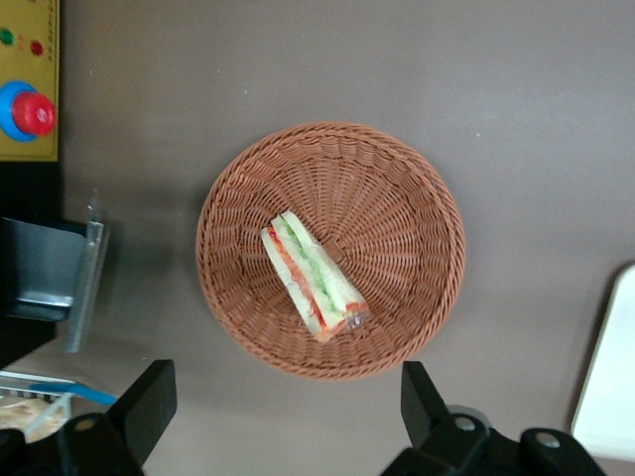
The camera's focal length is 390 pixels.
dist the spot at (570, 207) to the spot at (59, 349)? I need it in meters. 0.688m
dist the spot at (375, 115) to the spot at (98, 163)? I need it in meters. 0.337m
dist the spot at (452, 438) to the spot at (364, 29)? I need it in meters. 0.421m
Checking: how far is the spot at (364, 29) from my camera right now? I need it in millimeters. 412mm
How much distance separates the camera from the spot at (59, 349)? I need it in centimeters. 53.5cm
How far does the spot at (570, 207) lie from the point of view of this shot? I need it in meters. 0.441m
